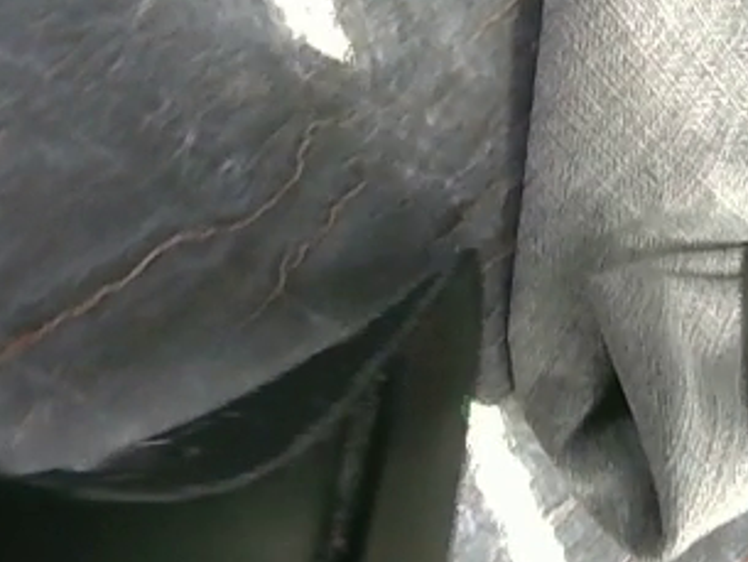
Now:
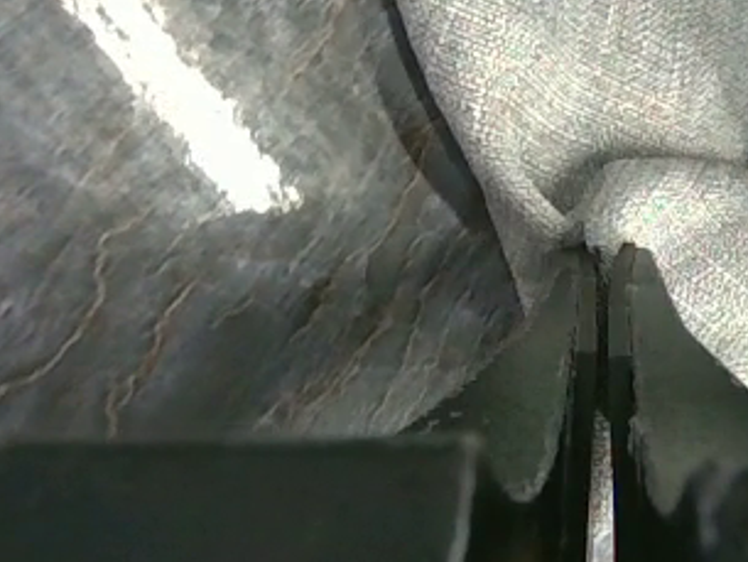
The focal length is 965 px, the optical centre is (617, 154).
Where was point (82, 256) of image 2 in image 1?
[292, 137]
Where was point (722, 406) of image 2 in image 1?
on the gripper
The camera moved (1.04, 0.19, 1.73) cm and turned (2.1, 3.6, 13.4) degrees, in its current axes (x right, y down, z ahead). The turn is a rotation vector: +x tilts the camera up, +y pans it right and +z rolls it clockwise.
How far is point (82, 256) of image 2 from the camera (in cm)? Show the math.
Same point in image 1: (292, 137)
Lens distortion: small
With the camera's turn undone = (292, 137) rotated by (-2.1, -3.6, -13.4) degrees = (232, 257)
Disparity in x = 232 − 82 = 150 px
Pixels from centre = 232 − 617 = -385 px
Depth = (focal length × move right − pixels from centre × move ahead) / disparity = (965 × 1.04 − (-385) × 1.73) / 150 = (1003.6 − (-666.05)) / 150 = 1669.65 / 150 = 11.1 cm
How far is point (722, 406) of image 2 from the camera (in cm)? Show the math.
Same point in image 1: it moves with the camera, so can't triangulate
Depth by eye ≈ 8.7 cm
